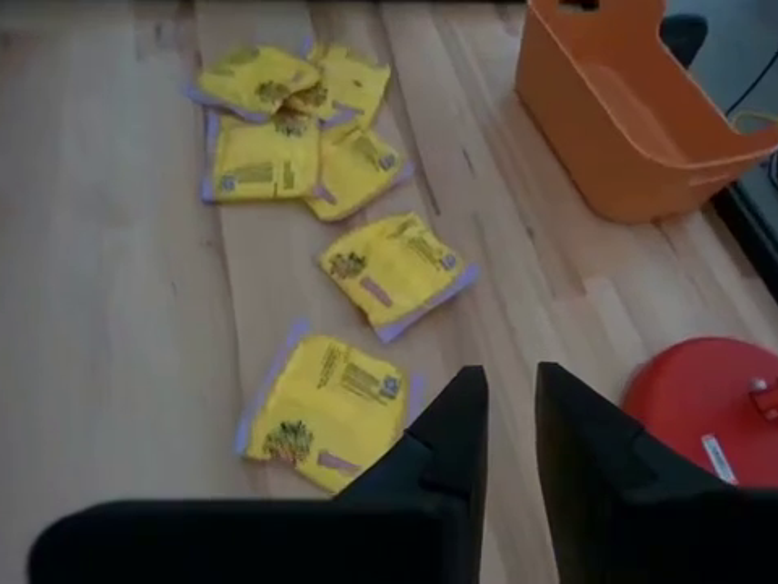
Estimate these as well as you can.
which way to nudge the arm for the candy packet at (265, 154), left or right left
What is the remaining forward travel for the fingers to reach the candy packet at (265, 154), in cm? 27.3
In the wrist cam, what up/down offset separates the end effector's pointing axis from the candy packet at (265, 154), in cm? 1.9 up
